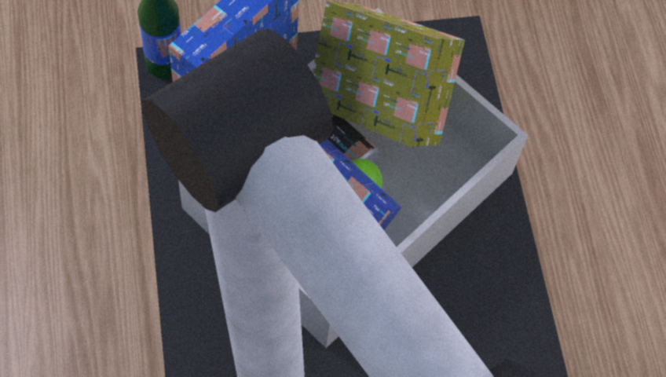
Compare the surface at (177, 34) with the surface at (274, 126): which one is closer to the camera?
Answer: the surface at (274, 126)
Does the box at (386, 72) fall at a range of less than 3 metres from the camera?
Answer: yes
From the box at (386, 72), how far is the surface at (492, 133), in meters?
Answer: 0.21 metres
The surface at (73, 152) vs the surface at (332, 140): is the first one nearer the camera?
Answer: no
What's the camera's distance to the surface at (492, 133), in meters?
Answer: 1.73 metres
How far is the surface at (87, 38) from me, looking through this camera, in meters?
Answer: 2.87 metres
